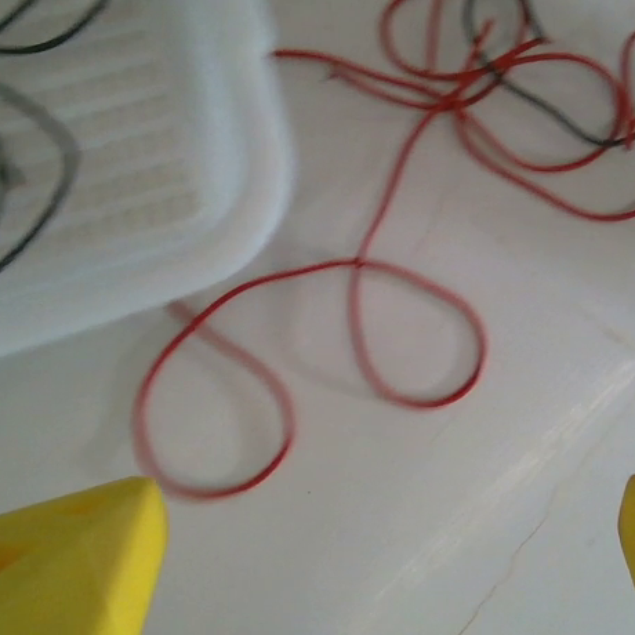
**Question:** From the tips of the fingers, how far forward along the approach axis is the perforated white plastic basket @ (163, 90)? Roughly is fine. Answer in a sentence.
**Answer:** The gripper's remaining advance to be level with the perforated white plastic basket @ (163, 90) is 0.20 meters.

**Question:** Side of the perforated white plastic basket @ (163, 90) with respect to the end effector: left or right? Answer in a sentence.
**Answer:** To reach the perforated white plastic basket @ (163, 90), the hand has to go left.

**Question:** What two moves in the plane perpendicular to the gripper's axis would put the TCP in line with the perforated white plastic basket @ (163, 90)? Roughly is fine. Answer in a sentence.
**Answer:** Aligning the claw with the perforated white plastic basket @ (163, 90) in the gripper's frame takes 0.10 meters to the left and 0.05 meters up.

